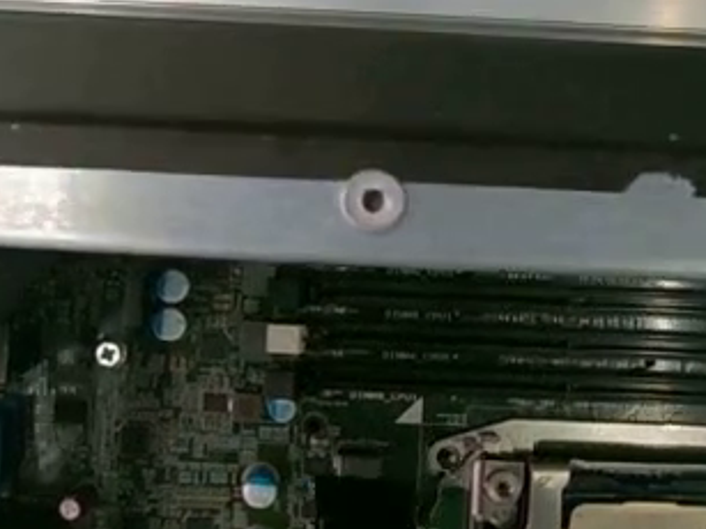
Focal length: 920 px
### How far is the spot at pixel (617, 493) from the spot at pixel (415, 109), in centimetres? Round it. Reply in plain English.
Going straight from the spot at pixel (617, 493) to the spot at pixel (415, 109) covers 18 centimetres.

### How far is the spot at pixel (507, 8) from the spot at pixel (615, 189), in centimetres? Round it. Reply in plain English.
Going straight from the spot at pixel (507, 8) to the spot at pixel (615, 189) covers 18 centimetres.

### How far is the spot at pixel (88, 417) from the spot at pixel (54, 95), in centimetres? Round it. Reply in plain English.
Going straight from the spot at pixel (88, 417) to the spot at pixel (54, 95) covers 16 centimetres.

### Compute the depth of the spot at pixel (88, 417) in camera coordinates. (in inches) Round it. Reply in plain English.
The camera sees the spot at pixel (88, 417) at a depth of 9 inches.

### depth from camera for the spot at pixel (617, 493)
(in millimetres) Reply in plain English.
The distance from the camera to the spot at pixel (617, 493) is 224 millimetres.

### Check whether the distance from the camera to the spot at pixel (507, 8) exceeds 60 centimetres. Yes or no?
No

